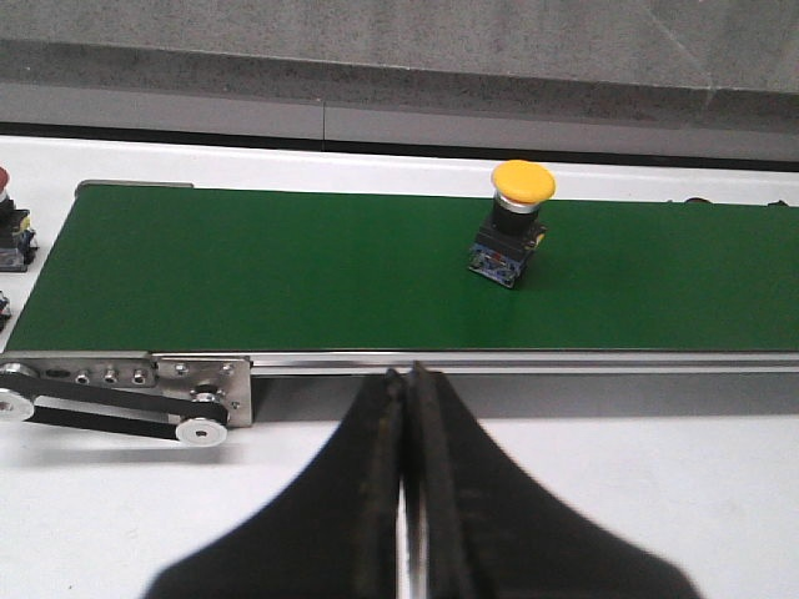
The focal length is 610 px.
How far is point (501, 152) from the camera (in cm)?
64.1
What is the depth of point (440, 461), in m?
0.083
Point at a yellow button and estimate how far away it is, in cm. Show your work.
Location: (522, 181)
Edges: (492, 175), (554, 188)
Apparent size = √((554 - 492)² + (188 - 175)²) = 63 px
True size ≈ 3.7 cm
Depth = focal length × true size / apparent size = 610 × 3.7 / 63 = 35.8 cm
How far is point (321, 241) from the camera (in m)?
0.413
